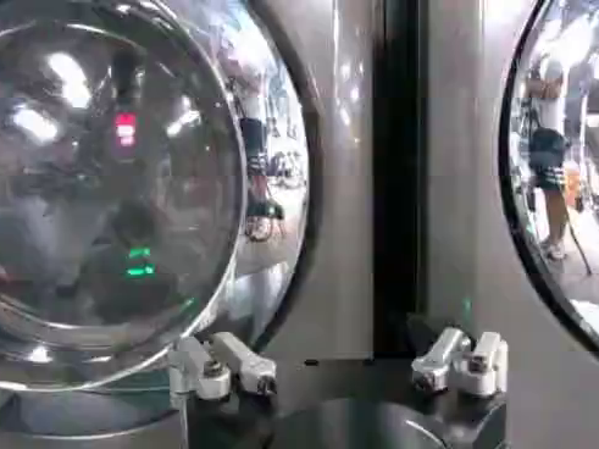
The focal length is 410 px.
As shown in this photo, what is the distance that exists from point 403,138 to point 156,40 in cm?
28.4

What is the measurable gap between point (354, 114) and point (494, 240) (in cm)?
20.1

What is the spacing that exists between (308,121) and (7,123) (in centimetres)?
34.2

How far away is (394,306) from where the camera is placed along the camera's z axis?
44.9 centimetres

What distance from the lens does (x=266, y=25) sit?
0.426 meters

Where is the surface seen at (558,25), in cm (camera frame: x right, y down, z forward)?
(26.4, -20.3, 40.5)

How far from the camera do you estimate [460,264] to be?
1.398 feet

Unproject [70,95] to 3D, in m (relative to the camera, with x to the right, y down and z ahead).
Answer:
(-0.258, -0.144, 0.461)

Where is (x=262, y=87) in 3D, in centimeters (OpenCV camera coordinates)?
(-3.8, -14.3, 42.7)

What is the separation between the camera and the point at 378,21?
41.8 cm

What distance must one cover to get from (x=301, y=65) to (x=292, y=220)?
165 millimetres

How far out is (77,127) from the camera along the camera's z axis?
1.530 ft

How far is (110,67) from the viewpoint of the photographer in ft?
1.488

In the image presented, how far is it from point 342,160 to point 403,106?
84 mm

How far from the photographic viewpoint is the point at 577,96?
0.421 m

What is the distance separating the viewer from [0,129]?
468 millimetres

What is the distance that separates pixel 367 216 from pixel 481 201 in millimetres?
119

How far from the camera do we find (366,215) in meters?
0.444
